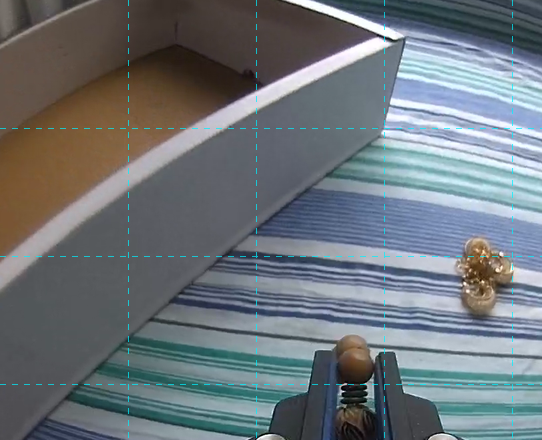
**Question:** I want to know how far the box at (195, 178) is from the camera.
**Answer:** Roughly 21.0 centimetres

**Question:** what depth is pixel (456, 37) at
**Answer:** Roughly 52.6 centimetres

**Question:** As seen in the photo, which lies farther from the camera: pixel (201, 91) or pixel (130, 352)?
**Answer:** Pixel (201, 91)

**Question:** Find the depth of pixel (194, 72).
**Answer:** Roughly 43.1 centimetres

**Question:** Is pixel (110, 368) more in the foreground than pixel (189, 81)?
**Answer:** Yes

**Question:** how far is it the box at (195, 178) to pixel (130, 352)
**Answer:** Roughly 10.9 centimetres

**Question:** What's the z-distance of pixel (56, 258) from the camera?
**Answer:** Roughly 16.3 centimetres

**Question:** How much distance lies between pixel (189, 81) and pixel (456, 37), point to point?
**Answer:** Roughly 39.0 centimetres

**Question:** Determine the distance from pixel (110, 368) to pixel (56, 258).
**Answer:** Roughly 9.1 centimetres

